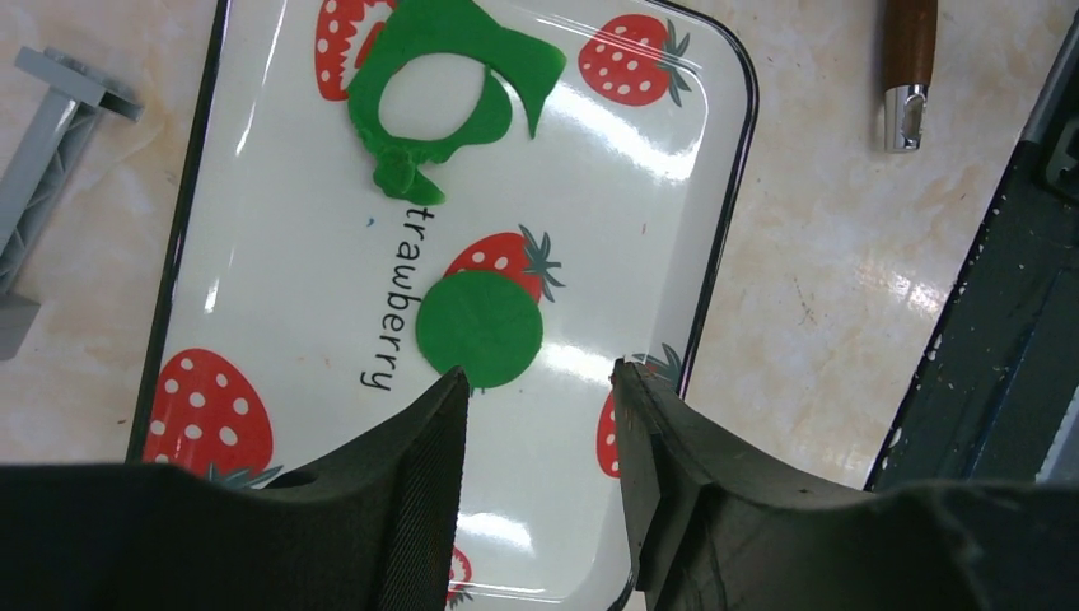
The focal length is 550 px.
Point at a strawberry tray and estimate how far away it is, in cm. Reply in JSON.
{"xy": [582, 213], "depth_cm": 29.6}
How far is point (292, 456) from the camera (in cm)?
28.0
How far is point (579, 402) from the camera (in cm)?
30.7
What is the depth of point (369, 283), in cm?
27.9
